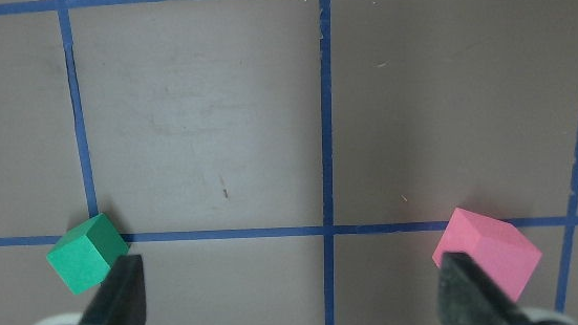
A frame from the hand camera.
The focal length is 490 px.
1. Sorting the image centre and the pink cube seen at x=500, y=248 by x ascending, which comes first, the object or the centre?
the centre
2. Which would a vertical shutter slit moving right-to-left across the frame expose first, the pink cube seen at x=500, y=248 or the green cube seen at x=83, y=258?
the pink cube
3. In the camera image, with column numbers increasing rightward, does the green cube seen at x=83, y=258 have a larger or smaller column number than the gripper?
smaller
